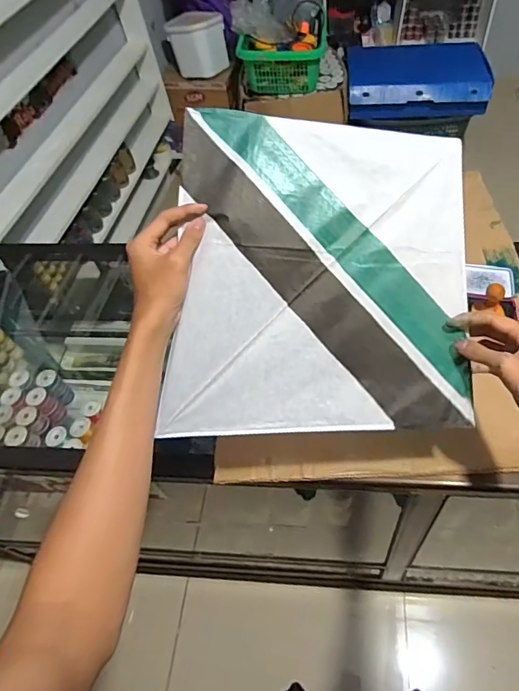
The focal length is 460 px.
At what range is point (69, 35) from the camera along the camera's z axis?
1531 mm

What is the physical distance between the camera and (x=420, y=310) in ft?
1.663

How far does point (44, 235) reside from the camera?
58.70 inches

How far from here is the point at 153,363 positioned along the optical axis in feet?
1.574

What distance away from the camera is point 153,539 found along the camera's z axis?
3.623 feet

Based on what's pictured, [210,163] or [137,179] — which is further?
[137,179]

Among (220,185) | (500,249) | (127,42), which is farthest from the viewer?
(127,42)

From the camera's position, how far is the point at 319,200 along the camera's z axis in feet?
1.640

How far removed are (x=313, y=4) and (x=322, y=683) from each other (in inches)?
98.64

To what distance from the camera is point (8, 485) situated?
1.472 metres

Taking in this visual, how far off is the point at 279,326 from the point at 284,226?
0.112m

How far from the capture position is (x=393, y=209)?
1.629ft

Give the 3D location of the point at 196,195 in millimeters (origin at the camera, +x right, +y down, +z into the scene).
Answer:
(-68, -168, 500)

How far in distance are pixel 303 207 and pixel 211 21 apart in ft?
6.654

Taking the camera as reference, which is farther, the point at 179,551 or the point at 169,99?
the point at 169,99

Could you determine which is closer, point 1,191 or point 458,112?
point 1,191

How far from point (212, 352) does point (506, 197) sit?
2.478 m

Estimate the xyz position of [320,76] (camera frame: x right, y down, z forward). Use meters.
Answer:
(0.279, -1.247, 1.961)

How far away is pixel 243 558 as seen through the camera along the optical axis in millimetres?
1174

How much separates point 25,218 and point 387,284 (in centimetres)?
125.8

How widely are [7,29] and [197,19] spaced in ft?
3.394

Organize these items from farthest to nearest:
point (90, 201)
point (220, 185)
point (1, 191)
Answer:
point (90, 201) > point (1, 191) > point (220, 185)

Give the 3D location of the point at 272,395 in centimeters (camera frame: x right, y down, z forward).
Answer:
(1.6, 5.2, 52.5)
